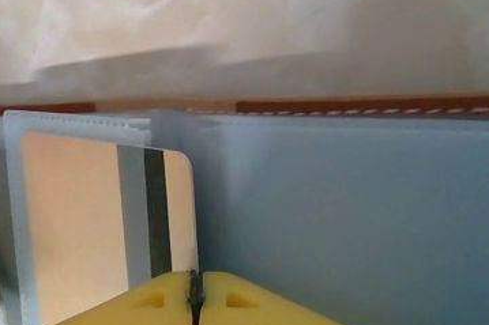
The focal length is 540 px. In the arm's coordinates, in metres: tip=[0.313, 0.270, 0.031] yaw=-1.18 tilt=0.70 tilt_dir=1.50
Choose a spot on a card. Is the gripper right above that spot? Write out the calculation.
Card: pixel (79, 230)
Going straight down, the gripper lands at: (228, 280)
Offset right in the picture ≈ -0.035 m
Offset up in the picture ≈ 0.002 m
Picture right, in the arm's axes = (cos(yaw), sin(yaw)) = (cos(-1.18), sin(-1.18)) = (0.381, -0.925)
Picture up, in the arm's axes = (-sin(yaw), cos(yaw)) = (0.925, 0.381)
Move = offset right × picture right + offset up × picture up = -0.035 × (0.381, -0.925) + 0.002 × (0.925, 0.381) = (-0.011, 0.033) m
Goal = tip + move = (0.313, 0.270) + (-0.011, 0.033) = (0.302, 0.303) m
Distance to move = √((-0.011)² + 0.033²) = 0.035 m
Lined up (within 0.02 m)? 0.035 ≥ 0.02, so no
